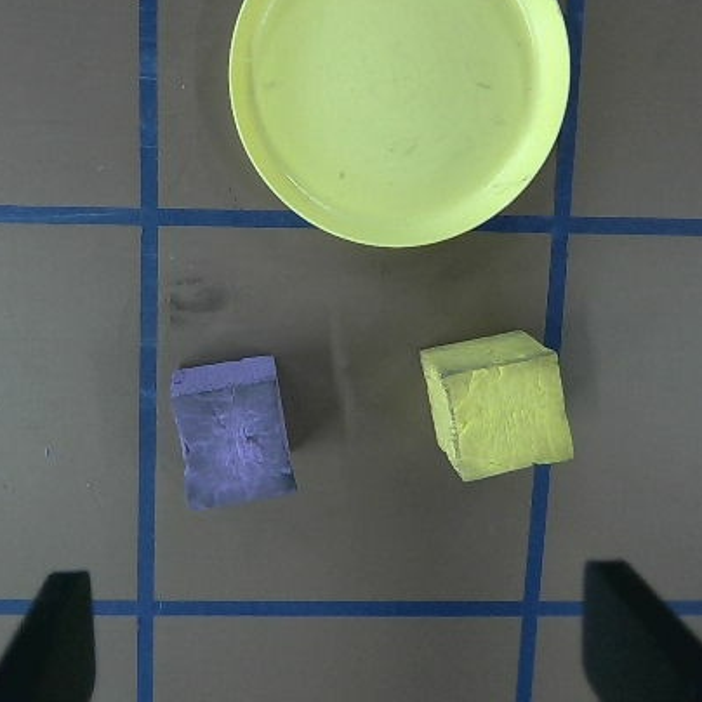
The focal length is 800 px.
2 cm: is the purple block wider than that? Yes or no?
yes
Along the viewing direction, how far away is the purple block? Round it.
41 cm
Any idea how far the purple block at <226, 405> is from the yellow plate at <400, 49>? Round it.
22 cm
